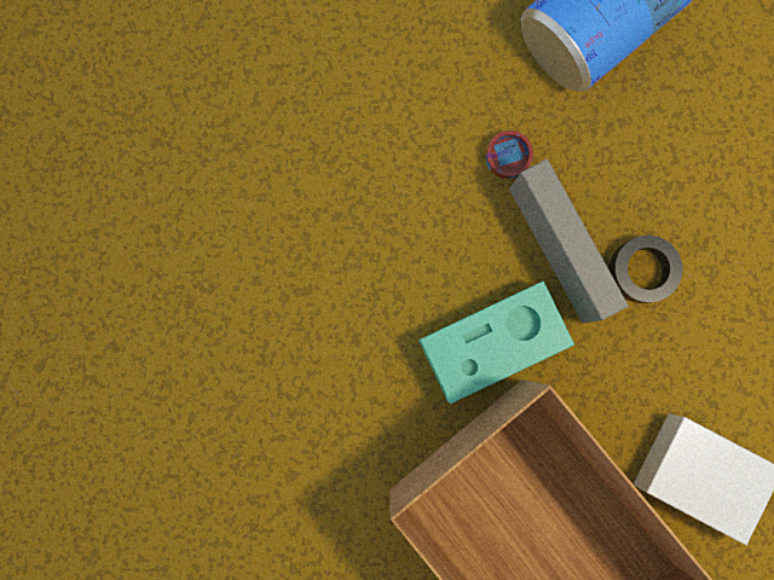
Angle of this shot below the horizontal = 86 degrees
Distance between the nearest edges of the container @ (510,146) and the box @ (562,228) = 0.005 metres
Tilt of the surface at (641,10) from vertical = 54 degrees
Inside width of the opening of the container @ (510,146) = 0.029 metres
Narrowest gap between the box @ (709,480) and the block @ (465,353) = 0.093 metres
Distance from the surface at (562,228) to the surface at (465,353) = 0.113 metres
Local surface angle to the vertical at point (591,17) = 84 degrees
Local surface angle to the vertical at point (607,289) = 90 degrees
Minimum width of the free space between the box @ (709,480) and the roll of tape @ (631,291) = 0.085 metres
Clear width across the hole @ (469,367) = 0.012 metres
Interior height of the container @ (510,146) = 0.011 metres
